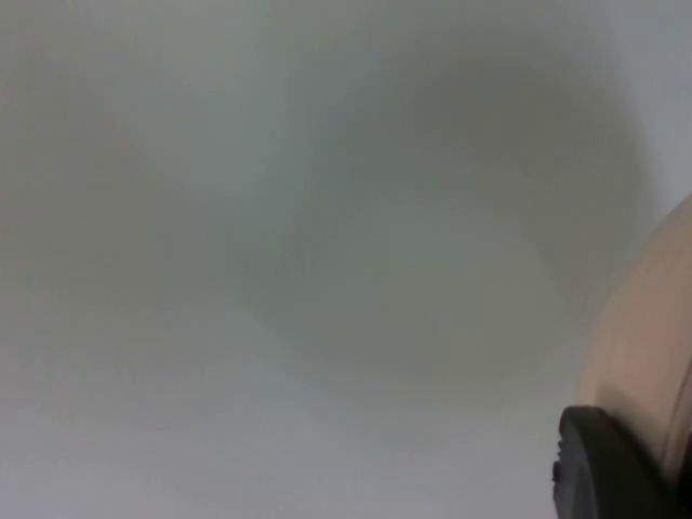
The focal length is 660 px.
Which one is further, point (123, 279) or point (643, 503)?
point (123, 279)

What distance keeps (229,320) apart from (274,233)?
0.106 ft

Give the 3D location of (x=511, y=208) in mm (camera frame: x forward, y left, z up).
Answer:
(234, -57, 22)

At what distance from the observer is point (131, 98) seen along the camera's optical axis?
0.205 metres

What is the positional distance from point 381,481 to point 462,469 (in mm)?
30

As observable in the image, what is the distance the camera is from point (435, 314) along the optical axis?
23.2cm

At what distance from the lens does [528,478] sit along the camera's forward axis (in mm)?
247

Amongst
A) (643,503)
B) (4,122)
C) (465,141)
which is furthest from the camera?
(465,141)

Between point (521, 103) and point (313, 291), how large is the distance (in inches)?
3.82

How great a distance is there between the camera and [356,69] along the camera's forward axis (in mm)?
218

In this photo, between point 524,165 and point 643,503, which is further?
point 524,165

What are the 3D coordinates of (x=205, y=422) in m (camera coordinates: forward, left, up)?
(0.221, 0.048, -0.050)

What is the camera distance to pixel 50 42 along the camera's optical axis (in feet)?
0.653

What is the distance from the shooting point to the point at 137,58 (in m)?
0.204

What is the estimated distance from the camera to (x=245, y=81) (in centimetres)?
21.1

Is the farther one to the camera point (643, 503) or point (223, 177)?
point (223, 177)

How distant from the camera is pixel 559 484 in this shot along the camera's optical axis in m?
0.121

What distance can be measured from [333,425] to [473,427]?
0.169 feet

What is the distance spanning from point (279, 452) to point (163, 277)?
71 mm

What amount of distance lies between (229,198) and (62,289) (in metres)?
0.059

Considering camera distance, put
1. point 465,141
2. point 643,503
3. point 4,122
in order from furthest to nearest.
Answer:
point 465,141 → point 4,122 → point 643,503

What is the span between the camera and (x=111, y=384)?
0.214 metres

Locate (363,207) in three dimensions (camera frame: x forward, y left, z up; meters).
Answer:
(0.221, -0.005, 0.021)
